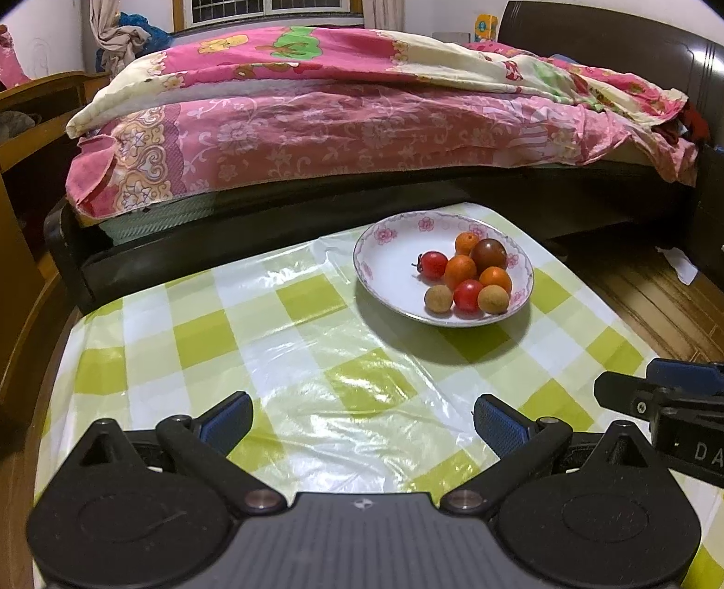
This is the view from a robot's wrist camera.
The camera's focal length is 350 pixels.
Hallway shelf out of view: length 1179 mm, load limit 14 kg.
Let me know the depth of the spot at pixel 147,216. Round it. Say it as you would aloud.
Thirty-three centimetres
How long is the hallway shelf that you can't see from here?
The hallway shelf is 1179 mm long.
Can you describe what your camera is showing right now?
A flowered plate of small round red, orange and brown fruit-like items sits on a green and white checked covering, with a bed draped in pink and cream floral fabric behind it and black gripper parts in the foreground.
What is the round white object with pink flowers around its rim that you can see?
A plate
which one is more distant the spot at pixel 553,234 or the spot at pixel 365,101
The spot at pixel 553,234
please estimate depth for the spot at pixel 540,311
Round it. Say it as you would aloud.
Thirty-two centimetres
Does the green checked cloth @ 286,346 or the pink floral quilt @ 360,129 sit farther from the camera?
The pink floral quilt
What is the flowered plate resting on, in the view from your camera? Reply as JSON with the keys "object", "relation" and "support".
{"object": "flowered plate", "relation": "on", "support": "green and white checked table covering"}
